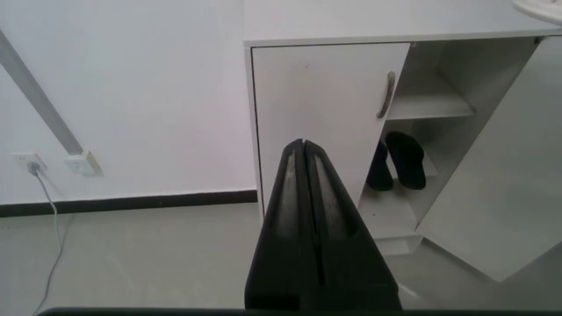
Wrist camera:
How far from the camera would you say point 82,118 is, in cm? 78.8 cm.
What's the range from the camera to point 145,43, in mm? 662 mm.
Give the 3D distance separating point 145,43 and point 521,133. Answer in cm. 80.4 cm.
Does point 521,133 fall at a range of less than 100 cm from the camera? Yes.
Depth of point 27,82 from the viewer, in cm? 69.4 cm.
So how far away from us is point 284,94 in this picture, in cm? 45.9 cm.
